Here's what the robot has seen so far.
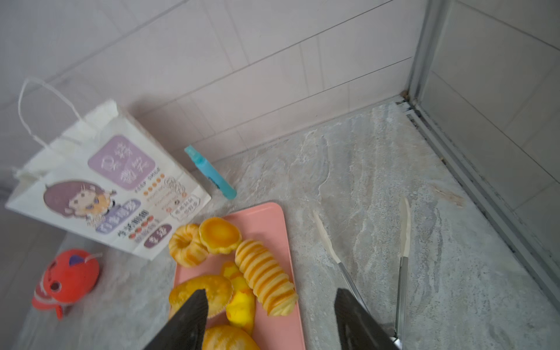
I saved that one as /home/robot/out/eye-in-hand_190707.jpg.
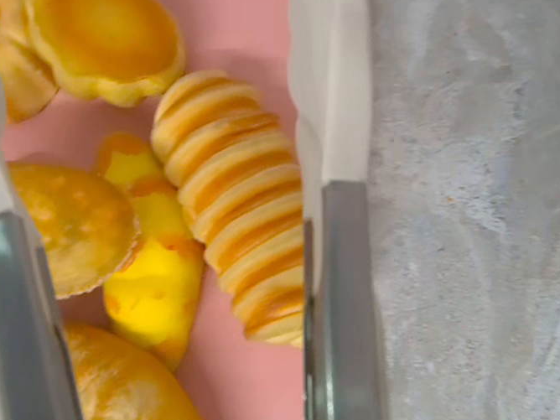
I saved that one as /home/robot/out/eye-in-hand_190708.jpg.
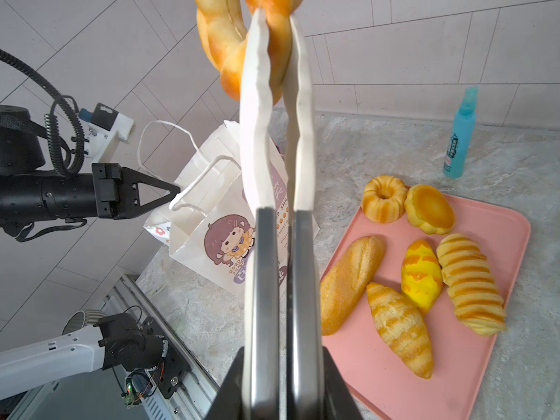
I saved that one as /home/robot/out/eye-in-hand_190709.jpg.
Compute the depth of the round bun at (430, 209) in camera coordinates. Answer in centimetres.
about 41.5 centimeters
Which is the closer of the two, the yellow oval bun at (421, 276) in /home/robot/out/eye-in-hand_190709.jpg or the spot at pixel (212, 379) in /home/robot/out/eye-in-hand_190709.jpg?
the yellow oval bun at (421, 276) in /home/robot/out/eye-in-hand_190709.jpg
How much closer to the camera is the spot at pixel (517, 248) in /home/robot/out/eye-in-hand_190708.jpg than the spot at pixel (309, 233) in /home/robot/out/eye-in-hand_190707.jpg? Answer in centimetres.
10.5 centimeters
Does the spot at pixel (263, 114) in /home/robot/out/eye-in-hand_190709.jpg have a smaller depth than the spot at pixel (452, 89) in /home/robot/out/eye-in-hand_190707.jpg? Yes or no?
yes
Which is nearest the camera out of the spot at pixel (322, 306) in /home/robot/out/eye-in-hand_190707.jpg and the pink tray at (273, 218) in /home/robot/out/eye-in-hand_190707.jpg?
the spot at pixel (322, 306) in /home/robot/out/eye-in-hand_190707.jpg
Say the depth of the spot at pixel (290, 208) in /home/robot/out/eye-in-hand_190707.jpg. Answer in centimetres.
about 44.5 centimeters
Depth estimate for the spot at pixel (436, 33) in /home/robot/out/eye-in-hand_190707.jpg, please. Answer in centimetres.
about 39.3 centimeters
